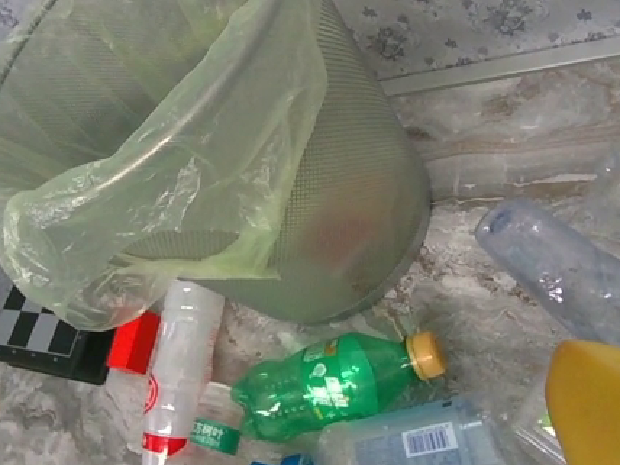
The overall length of the green bottle works out to 15 cm.
In reality, the green bottle is 5 cm wide.
